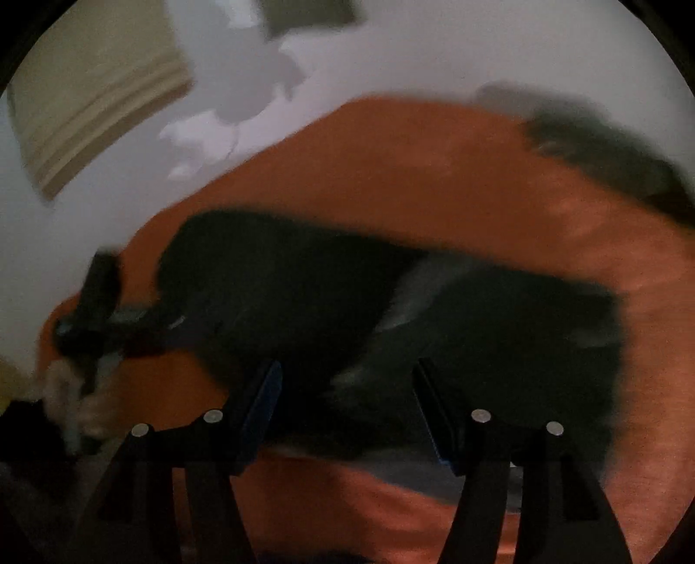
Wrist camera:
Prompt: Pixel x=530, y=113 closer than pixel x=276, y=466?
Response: No

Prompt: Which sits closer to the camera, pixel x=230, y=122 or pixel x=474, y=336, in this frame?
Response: Pixel x=474, y=336

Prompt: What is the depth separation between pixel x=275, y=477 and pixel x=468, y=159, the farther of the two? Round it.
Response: 30 centimeters

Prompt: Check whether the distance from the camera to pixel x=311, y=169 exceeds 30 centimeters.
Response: Yes

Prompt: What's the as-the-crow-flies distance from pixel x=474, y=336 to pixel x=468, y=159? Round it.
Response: 46 centimeters

